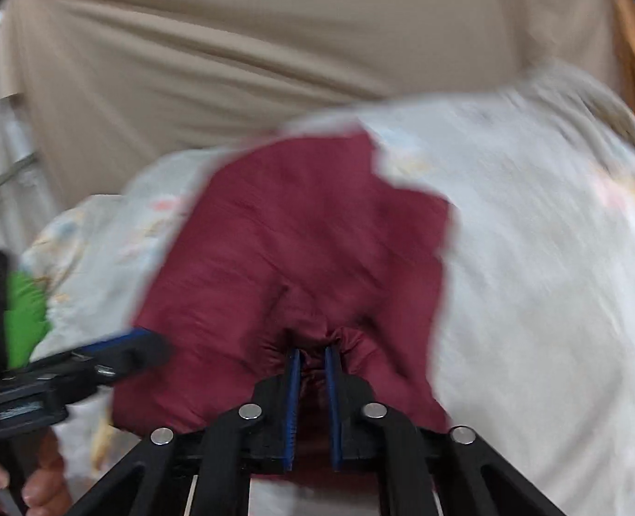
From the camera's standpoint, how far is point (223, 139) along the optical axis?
2.102 feet

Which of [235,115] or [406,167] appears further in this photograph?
[235,115]

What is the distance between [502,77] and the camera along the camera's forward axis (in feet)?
1.334

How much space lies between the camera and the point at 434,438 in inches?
2.51

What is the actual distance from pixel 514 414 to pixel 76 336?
60.4 centimetres

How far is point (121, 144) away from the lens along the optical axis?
2.057 feet

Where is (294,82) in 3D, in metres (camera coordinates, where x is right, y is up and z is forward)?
(-0.046, 0.368, 0.516)

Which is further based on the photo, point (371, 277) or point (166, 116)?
point (166, 116)

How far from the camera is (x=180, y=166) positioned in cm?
65.4

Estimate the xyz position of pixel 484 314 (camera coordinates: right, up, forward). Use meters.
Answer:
(0.126, -0.040, 0.186)

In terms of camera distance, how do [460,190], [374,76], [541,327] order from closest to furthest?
[541,327] < [460,190] < [374,76]

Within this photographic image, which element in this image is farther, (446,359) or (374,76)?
(374,76)

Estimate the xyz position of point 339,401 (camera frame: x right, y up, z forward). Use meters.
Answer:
(0.007, -0.044, 0.080)

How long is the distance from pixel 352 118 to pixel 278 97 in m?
0.167

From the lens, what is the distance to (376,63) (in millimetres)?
453

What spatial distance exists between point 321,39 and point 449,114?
10.70 inches

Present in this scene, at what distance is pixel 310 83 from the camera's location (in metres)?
0.517

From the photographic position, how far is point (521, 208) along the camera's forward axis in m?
0.255

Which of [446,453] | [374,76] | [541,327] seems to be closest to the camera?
[446,453]

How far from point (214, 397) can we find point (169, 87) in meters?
0.669

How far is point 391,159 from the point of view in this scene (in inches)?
15.90

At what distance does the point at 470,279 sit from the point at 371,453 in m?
0.188

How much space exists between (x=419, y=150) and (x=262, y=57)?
356 mm
